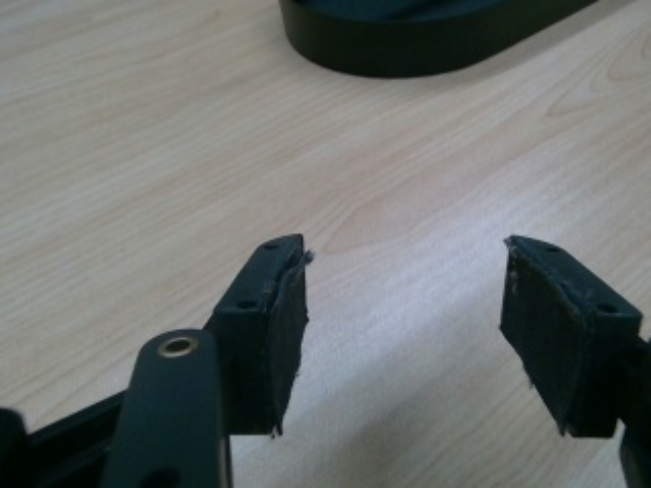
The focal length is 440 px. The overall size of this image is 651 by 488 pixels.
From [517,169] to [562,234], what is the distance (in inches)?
1.47

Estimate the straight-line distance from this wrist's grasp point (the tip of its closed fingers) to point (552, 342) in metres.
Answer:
0.043

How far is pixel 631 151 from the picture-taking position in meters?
0.180

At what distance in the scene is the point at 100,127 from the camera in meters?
0.242

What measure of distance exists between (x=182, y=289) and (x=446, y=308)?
0.097 m

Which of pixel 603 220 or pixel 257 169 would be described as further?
pixel 257 169

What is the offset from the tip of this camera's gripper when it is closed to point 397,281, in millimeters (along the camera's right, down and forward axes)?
(7, 6, 46)

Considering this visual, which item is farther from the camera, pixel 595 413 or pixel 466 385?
pixel 466 385

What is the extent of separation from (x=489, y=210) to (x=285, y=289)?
11.7 cm

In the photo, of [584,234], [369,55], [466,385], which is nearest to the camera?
[466,385]

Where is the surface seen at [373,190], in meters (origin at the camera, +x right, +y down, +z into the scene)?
(0.021, -0.023, 0.188)

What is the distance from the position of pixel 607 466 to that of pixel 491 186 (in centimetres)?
10.8

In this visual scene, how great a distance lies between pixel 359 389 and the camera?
137mm

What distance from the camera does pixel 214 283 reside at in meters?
0.169

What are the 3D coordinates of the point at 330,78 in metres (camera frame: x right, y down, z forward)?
(0.003, -0.091, 0.244)

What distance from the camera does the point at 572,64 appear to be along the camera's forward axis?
224 millimetres

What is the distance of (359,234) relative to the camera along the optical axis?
17.4 cm

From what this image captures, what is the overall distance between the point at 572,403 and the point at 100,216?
194 mm

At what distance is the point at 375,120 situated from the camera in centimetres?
21.6

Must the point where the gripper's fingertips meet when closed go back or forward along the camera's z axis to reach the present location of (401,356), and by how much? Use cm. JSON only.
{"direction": "forward", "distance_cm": 2.9}

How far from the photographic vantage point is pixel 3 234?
0.660 feet

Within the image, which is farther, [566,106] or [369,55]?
[369,55]

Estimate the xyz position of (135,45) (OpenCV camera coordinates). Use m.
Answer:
(-0.122, -0.128, 0.295)

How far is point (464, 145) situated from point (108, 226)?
16.0 cm

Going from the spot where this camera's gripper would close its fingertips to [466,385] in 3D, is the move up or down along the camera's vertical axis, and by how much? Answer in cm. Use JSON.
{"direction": "down", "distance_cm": 3.6}

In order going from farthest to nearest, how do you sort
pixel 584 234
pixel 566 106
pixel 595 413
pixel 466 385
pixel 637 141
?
pixel 566 106 → pixel 637 141 → pixel 584 234 → pixel 466 385 → pixel 595 413

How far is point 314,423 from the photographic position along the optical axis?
13.3 centimetres
